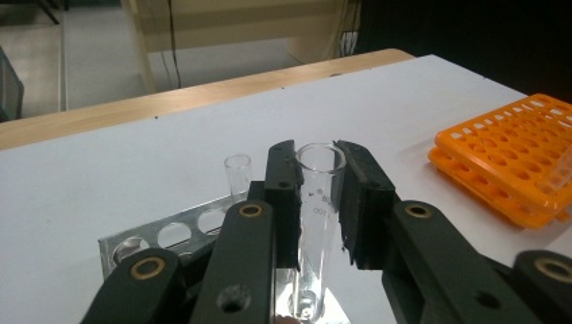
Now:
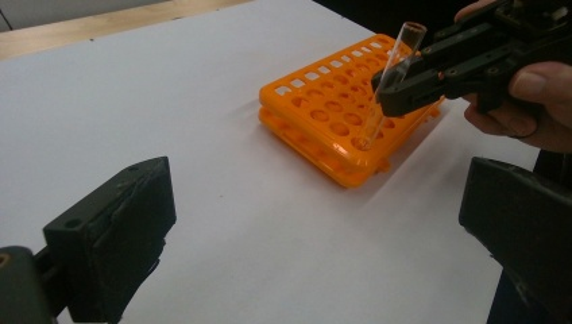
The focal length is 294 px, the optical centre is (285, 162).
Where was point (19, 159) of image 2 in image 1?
[254, 167]
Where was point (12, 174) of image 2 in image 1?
[252, 177]
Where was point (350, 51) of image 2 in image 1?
[511, 108]
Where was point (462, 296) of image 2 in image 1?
out of view
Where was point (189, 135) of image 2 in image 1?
hidden
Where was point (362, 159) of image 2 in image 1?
[550, 202]
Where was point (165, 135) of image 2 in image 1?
hidden
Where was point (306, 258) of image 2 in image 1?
hidden
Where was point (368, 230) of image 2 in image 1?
hidden
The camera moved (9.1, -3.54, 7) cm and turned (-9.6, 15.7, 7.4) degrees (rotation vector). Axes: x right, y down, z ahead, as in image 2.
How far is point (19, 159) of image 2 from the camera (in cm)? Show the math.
Same point in image 1: (254, 167)
Lens distortion: small
Without the rotation = (254, 167) rotated by (9.6, -15.7, -7.4) degrees = (165, 126)
Disparity in x = 165 - 19 = 146 px
Pixels from centre = 165 - 285 = -120 px
Depth = (focal length · move right - pixels from centre · move ahead) / disparity = (294 · 9.1 - (-120) · 7) / 146 = (2675.4 - (-840)) / 146 = 3515.4 / 146 = 24.1 cm
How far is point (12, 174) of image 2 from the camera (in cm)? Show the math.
Same point in image 1: (252, 177)
Lens distortion: small
Without the rotation = (252, 177) rotated by (9.6, -15.7, -7.4) degrees = (164, 137)
Disparity in x = 164 - 12 = 152 px
Pixels from centre = 164 - 285 = -121 px
Depth = (focal length · move right - pixels from centre · move ahead) / disparity = (294 · 9.1 - (-121) · 7) / 152 = (2675.4 - (-847)) / 152 = 3522.4 / 152 = 23.2 cm
